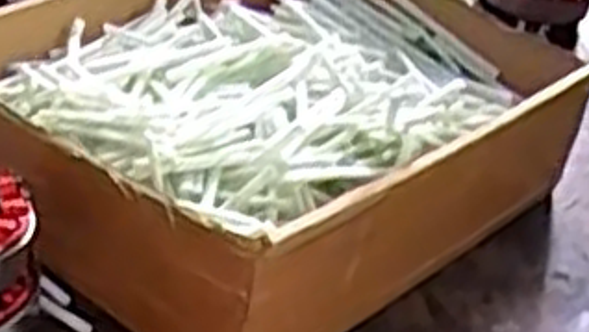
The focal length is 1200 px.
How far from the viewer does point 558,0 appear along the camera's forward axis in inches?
37.53

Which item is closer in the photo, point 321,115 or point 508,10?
point 321,115

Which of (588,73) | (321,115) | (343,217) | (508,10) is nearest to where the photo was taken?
(343,217)

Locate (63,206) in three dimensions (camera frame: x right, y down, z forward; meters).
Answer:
(-0.110, 0.020, 0.567)

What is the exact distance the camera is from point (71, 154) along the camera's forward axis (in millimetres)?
546

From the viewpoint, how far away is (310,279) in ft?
1.768

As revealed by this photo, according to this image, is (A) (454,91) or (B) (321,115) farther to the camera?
(A) (454,91)

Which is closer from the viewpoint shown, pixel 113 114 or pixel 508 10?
pixel 113 114

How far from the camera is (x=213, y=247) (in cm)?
50.7

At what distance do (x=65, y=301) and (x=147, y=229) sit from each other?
0.265ft

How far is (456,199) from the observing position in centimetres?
62.7

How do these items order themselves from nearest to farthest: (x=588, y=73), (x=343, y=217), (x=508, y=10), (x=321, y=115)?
(x=343, y=217) → (x=321, y=115) → (x=588, y=73) → (x=508, y=10)

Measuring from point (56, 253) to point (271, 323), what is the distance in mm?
117

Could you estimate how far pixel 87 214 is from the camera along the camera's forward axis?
1.834 feet

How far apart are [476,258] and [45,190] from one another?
253 millimetres

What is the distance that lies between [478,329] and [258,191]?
0.490 feet

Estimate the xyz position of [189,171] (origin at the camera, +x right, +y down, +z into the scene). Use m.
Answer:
(-0.049, 0.003, 0.565)

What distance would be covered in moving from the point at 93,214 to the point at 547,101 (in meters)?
0.261

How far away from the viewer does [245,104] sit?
1.974 ft

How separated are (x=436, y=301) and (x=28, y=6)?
272 mm

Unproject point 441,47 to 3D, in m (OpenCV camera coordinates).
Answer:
(0.093, -0.075, 0.767)

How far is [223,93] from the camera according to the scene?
2.028ft

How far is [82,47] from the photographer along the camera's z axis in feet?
2.177
